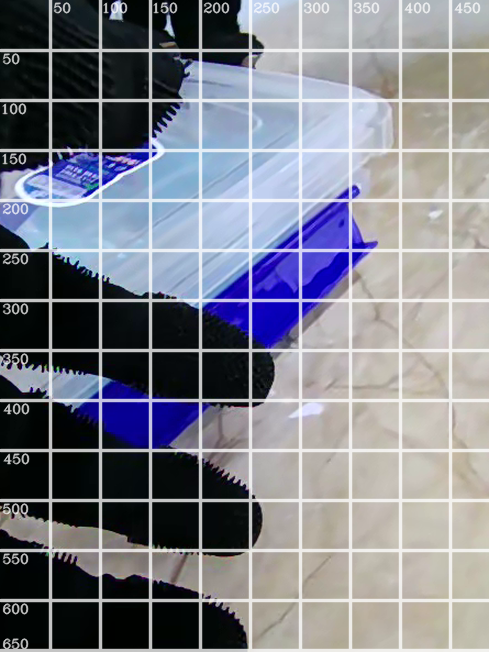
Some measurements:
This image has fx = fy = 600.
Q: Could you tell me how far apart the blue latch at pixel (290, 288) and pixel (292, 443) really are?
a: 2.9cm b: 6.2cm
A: b
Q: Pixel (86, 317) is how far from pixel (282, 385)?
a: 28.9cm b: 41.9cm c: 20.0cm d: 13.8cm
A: d
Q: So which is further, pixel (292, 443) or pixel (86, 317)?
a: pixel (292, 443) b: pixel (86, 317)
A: a
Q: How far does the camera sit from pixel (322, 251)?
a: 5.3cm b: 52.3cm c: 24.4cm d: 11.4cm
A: c
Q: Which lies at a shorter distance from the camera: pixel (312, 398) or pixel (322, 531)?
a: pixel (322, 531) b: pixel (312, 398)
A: a
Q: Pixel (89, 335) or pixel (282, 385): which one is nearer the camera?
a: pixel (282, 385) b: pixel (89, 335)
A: b
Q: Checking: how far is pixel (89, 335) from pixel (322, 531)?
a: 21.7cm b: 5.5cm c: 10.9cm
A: c
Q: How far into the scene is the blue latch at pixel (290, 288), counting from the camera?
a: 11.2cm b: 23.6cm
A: b
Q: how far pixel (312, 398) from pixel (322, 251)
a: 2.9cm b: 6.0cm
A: b
